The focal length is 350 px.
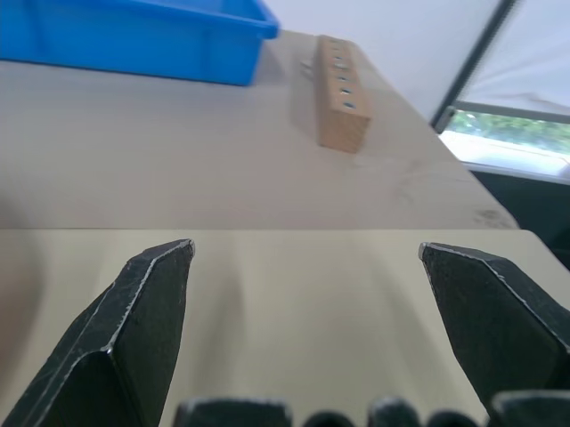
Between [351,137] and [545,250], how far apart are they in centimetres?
16.2

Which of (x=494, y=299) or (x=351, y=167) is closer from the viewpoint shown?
(x=494, y=299)

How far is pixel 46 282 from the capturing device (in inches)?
5.22

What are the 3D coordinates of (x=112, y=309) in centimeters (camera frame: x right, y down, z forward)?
(-3.0, 1.7, 6.3)

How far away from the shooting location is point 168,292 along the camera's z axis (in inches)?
3.16

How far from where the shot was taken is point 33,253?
0.460 ft

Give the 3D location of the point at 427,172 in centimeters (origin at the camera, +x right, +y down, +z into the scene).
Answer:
(12.6, -3.5, 30.0)

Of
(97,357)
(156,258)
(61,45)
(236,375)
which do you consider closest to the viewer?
(97,357)

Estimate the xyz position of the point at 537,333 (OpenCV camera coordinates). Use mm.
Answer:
(45, 21, 61)

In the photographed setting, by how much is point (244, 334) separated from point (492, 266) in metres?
0.092

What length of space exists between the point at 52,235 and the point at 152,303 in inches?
4.25

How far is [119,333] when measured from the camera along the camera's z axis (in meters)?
0.059

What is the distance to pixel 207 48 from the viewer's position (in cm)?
28.4

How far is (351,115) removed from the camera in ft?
0.883

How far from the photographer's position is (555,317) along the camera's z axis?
0.200 ft

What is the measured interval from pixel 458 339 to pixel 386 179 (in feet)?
0.661

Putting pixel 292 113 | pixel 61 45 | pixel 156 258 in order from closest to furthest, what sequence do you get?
1. pixel 156 258
2. pixel 61 45
3. pixel 292 113

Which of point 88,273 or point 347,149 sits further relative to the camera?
point 347,149

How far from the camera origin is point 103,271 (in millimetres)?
142

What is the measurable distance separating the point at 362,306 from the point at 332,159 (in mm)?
147

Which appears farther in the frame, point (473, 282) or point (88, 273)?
point (88, 273)

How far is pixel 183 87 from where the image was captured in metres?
0.303
